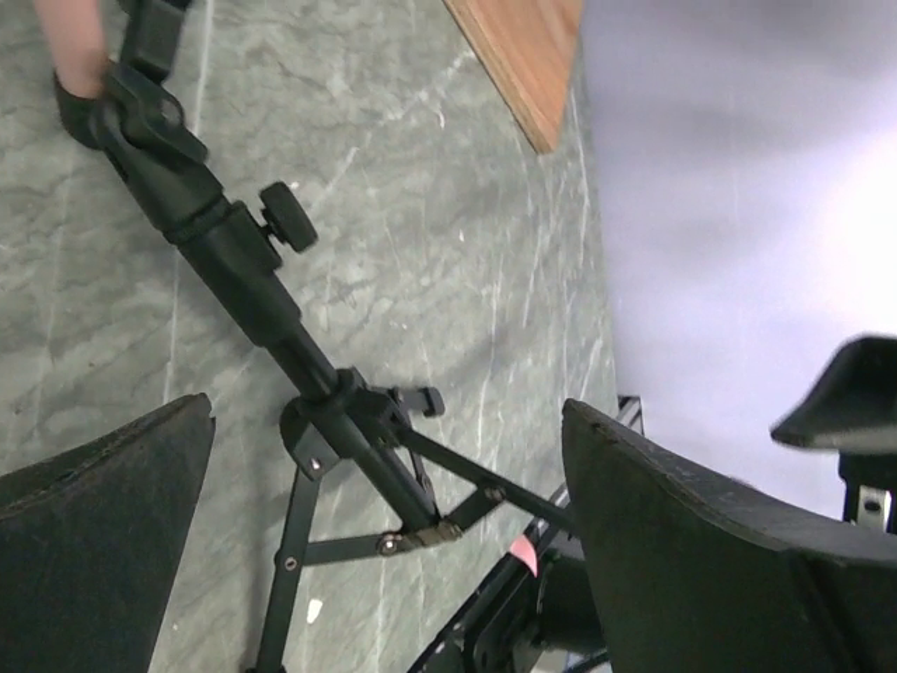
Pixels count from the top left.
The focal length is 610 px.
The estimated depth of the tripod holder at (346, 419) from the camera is 20 cm.
